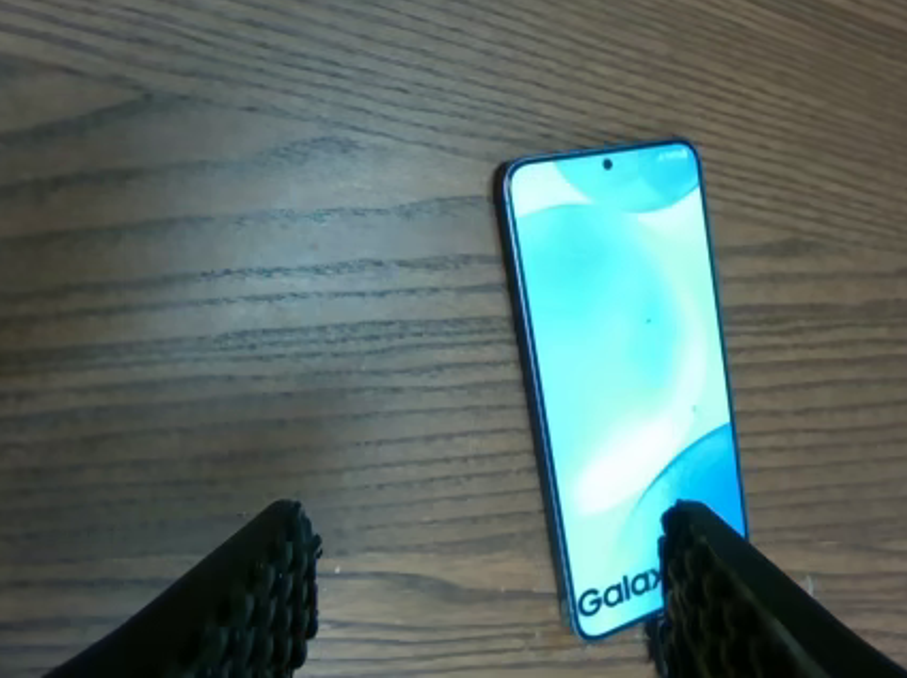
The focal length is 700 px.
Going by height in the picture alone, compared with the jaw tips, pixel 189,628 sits lower.
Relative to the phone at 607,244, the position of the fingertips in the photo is lower.
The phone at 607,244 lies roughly 147 mm from the fingertips.
